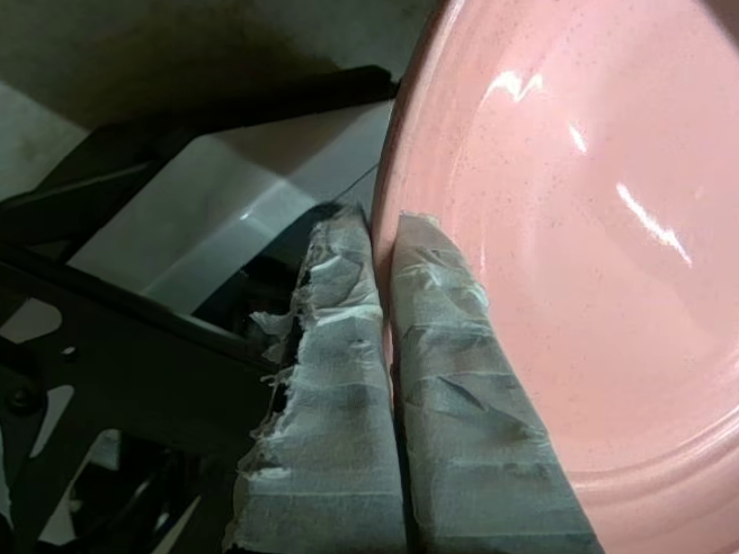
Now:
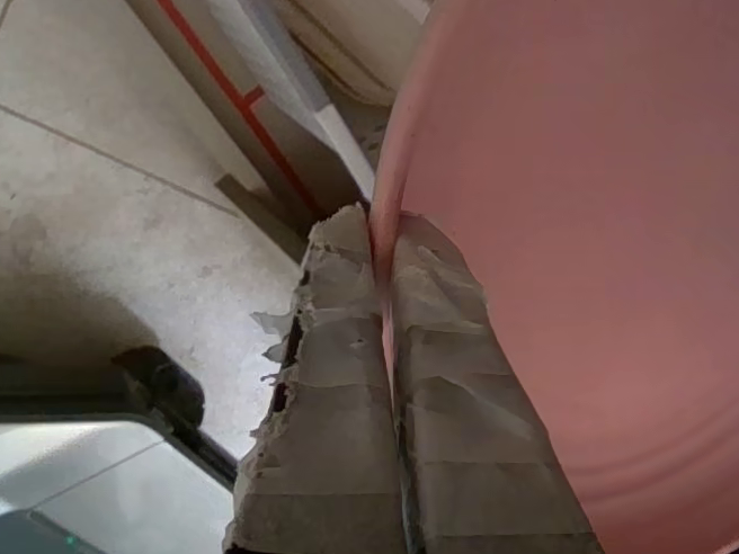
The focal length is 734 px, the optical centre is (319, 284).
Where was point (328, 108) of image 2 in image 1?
out of view
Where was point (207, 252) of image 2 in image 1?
out of view
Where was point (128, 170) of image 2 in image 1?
out of view
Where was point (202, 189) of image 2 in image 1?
out of view
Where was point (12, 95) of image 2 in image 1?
out of view
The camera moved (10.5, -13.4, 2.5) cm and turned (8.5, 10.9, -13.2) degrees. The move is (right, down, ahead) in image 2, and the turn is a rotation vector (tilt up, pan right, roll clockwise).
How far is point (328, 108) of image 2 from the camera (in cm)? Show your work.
Match in image 1: out of view, so can't triangulate
Depth by eye ~ 40.2 cm
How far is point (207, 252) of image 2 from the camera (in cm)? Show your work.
Match in image 1: out of view, so can't triangulate
Depth by eye ~ 72.0 cm
